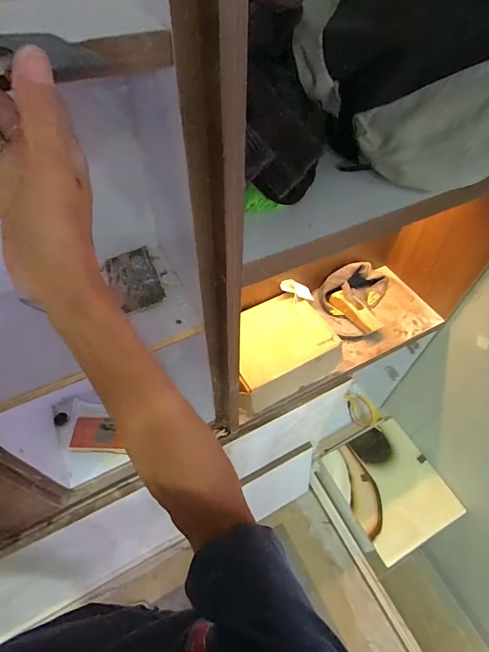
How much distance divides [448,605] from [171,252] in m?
1.90

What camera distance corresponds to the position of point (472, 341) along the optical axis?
97.9 cm

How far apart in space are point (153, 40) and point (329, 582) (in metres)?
1.57

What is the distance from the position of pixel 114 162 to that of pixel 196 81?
28.8 cm

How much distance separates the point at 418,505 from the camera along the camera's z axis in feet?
4.26

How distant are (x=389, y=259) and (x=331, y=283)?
0.663 ft

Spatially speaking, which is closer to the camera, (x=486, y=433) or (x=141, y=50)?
(x=141, y=50)

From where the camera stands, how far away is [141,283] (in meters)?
0.58

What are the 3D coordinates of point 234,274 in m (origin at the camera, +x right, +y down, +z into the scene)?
(-0.012, -0.061, 0.425)

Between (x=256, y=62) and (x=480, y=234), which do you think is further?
(x=480, y=234)

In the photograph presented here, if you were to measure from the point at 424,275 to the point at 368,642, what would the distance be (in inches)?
47.35

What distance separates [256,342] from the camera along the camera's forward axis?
86.8 centimetres

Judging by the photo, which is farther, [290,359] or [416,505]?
[416,505]

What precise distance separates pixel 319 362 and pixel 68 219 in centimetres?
74.3

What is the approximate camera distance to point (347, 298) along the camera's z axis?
983mm

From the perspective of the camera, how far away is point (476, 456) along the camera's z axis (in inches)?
46.70

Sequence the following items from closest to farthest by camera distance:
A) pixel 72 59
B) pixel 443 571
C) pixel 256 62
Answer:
pixel 72 59 < pixel 256 62 < pixel 443 571

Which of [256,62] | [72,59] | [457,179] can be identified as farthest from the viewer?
[457,179]

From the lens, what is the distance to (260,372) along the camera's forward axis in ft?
2.69

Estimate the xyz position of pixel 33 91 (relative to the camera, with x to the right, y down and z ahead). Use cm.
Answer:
(-10.7, -11.9, 18.1)

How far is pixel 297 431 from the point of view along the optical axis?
104.1cm

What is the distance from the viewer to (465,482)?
1.29 meters

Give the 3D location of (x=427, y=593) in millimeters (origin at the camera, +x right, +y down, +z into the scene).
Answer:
(792, 1157, 1547)
